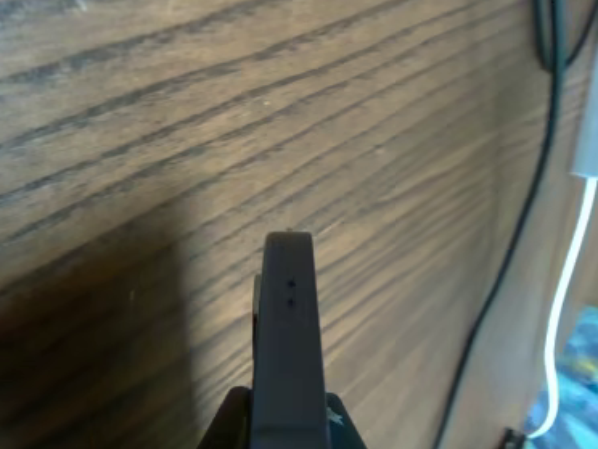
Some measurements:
Q1. Which has the larger depth value, pixel (x=505, y=438) or pixel (x=166, y=448)? Tell me briefly.
A1. My answer is pixel (x=505, y=438).

Q2. Find the depth of pixel (x=212, y=362). Give it in mm. Tell me briefly.
A2. The depth is 126 millimeters.

Q3. Compute the depth of pixel (x=338, y=192) in camera coordinates. Give it in mm. Tell me briefly.
A3. Somewhere near 151 millimeters.

Q4. how about pixel (x=306, y=375), is it farther than 30 millimeters from the camera
Yes or no?
A4. yes

Q5. Check if pixel (x=232, y=255) is closer to camera than pixel (x=397, y=177). Yes or no?
A5. yes

Q6. Length of the straight line joining pixel (x=397, y=177) and pixel (x=232, y=255)? Give it in mm. Tell me briefly.
A6. Just about 79 millimeters.

